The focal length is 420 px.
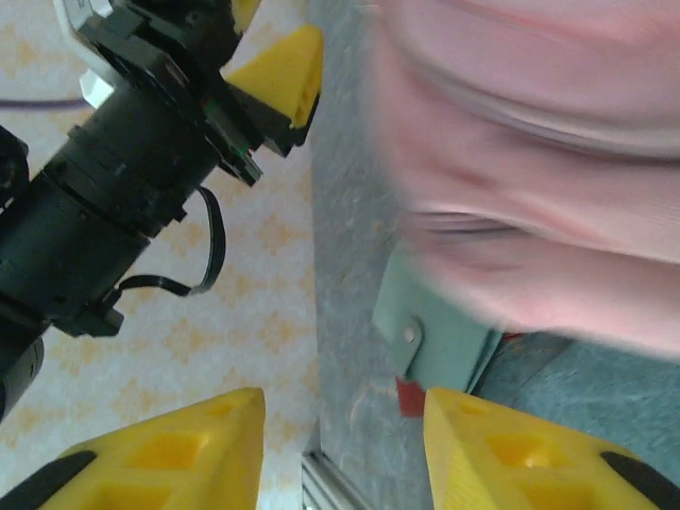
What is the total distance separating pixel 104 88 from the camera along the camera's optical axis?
0.741 feet

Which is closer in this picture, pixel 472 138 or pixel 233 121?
pixel 233 121

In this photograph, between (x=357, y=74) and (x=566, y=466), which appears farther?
(x=357, y=74)

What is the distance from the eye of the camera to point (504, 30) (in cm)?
18.4

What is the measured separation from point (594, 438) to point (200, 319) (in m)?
0.538

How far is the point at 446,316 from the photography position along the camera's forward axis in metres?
0.259

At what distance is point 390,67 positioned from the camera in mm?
243

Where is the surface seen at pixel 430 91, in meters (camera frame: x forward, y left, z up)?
(0.228, -0.048, 0.088)

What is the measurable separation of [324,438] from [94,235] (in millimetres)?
431

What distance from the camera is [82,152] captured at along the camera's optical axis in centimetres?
17.9

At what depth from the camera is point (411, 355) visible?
0.280 meters

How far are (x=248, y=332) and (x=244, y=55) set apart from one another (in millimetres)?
393

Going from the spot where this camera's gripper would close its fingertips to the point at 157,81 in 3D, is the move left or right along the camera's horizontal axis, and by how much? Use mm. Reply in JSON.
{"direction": "left", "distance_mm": 71}

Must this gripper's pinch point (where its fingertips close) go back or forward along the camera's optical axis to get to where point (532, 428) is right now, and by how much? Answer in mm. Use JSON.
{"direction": "back", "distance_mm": 22}

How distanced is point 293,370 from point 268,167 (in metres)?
0.293

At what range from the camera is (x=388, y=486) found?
0.379 meters

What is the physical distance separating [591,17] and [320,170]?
1.247 ft

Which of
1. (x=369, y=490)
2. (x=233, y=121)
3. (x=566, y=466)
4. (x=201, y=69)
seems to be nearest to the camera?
(x=566, y=466)

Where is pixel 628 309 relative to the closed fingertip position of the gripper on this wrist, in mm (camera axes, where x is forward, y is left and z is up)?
(59, -105, 14)

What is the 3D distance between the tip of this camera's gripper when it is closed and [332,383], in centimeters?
41.9

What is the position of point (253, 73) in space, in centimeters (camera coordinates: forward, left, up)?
(23.9, 5.3, 10.3)

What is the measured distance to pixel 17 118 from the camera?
479mm

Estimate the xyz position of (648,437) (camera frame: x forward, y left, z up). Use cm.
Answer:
(14.4, -10.6, -6.5)

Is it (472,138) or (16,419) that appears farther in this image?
(16,419)

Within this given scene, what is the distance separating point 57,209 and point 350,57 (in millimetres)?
341

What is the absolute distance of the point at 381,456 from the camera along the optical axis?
0.388 meters

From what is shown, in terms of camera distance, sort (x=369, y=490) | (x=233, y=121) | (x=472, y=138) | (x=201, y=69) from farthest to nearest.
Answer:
(x=369, y=490) > (x=472, y=138) > (x=233, y=121) > (x=201, y=69)
